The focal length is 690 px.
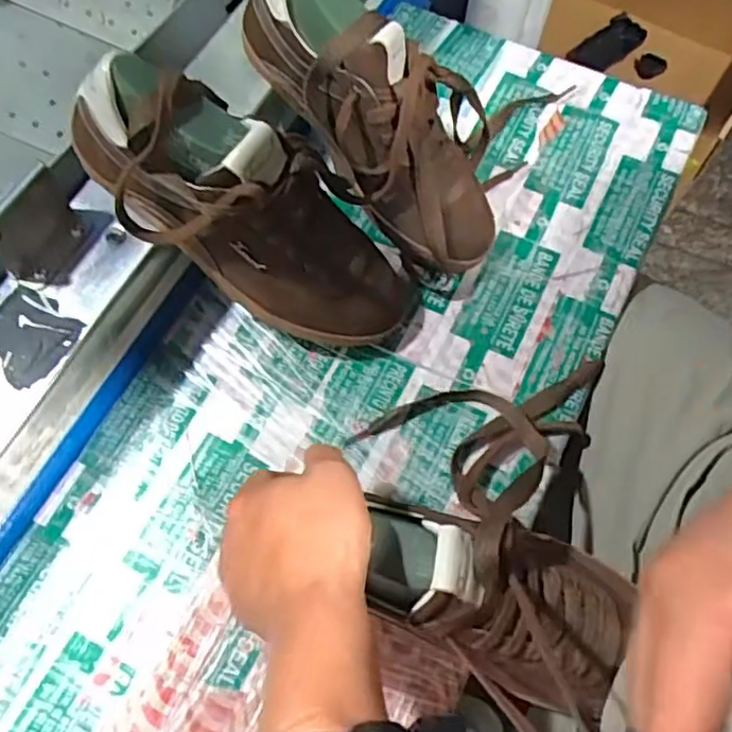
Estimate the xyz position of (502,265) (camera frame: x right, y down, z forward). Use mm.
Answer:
(114, -84, 577)

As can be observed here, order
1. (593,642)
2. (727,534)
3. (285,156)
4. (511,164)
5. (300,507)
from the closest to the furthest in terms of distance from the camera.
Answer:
(727,534) → (300,507) → (593,642) → (285,156) → (511,164)

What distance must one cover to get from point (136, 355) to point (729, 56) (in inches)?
37.64

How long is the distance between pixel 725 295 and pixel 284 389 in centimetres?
115.6

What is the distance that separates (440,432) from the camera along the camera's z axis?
0.52m

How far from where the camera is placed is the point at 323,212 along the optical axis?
0.47 m

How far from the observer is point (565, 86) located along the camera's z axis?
0.65 m

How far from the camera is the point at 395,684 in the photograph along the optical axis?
1.470 feet

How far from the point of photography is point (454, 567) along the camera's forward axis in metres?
0.37

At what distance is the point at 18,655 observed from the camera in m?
0.45

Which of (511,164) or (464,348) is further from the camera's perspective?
(511,164)

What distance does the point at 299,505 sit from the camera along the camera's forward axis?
1.177 feet

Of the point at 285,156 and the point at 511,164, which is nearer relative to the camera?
the point at 285,156

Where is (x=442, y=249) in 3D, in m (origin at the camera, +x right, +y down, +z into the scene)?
(0.060, -0.091, 0.538)

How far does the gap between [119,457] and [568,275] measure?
1.263ft

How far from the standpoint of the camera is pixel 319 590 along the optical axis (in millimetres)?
320

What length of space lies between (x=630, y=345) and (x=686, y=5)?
0.82 metres

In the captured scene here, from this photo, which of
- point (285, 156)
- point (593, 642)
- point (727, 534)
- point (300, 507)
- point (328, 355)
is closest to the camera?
point (727, 534)

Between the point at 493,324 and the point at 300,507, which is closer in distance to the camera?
the point at 300,507

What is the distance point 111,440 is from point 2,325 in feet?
0.37

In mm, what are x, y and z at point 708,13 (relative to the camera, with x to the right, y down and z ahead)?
(535, -552, 1076)

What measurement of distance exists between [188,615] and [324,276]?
0.25 meters

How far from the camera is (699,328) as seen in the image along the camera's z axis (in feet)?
1.76
